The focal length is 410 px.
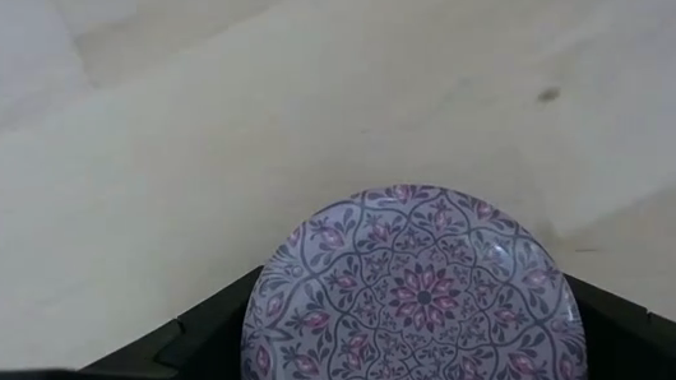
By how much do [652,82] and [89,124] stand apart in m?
0.162

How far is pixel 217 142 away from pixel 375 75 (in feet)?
0.159

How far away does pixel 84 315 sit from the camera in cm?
11.6

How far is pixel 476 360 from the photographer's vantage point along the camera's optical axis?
0.069 meters

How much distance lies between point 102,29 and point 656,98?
16.0 cm

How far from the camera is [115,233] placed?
4.61 inches

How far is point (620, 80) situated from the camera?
0.384 ft

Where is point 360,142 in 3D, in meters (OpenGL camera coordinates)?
(0.006, 0.013, -0.117)

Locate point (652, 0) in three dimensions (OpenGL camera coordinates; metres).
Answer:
(0.092, 0.056, -0.118)

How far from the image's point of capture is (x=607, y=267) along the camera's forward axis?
114mm

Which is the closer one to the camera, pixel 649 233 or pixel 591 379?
pixel 591 379

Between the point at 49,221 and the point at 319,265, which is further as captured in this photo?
the point at 49,221

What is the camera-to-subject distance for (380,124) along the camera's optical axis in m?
0.118

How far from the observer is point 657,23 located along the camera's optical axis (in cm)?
11.8

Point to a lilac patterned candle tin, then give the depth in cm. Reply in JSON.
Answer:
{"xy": [421, 305], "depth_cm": 7.2}

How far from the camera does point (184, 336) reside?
0.223 ft
